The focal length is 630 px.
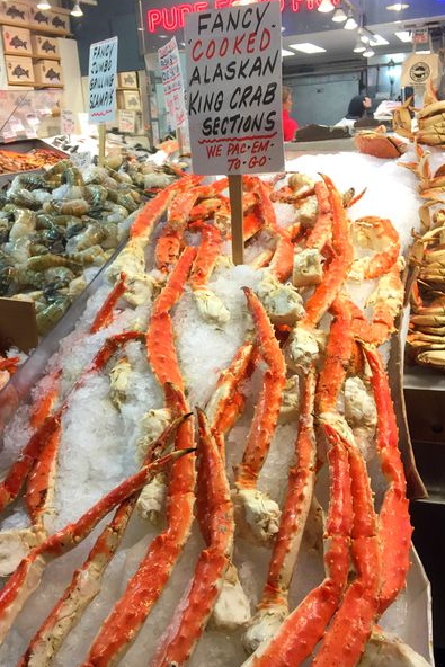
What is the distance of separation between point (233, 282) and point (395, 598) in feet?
3.68

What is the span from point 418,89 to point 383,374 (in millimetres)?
4141

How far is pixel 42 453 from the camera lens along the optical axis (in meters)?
1.50

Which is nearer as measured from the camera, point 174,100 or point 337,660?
point 337,660

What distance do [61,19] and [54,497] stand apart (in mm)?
13118

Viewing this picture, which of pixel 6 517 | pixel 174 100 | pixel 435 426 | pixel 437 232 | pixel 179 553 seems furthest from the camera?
pixel 174 100

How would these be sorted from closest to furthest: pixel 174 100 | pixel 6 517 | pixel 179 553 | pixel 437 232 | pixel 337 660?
pixel 337 660, pixel 179 553, pixel 6 517, pixel 437 232, pixel 174 100

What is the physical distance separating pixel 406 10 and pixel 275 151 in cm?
1096

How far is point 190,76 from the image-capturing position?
202cm

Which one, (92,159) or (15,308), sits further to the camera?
(92,159)

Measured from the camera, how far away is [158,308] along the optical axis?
6.12 feet

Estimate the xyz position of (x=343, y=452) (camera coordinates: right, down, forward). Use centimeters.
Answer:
(25, 24, 129)

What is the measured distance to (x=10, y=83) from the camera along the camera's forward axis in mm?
11153

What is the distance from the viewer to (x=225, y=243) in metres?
2.45

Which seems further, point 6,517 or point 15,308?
point 15,308

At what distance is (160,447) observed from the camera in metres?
1.24

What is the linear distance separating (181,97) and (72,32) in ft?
35.5

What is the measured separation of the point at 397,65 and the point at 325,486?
14.6 metres

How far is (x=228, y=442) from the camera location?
1562 millimetres

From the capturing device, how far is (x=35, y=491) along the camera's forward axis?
1.42m

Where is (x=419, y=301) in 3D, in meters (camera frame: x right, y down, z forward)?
(0.73, -0.12, 2.33)

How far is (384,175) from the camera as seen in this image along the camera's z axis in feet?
10.2

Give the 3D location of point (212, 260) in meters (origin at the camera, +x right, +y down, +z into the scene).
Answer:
(-0.03, -0.25, 2.12)
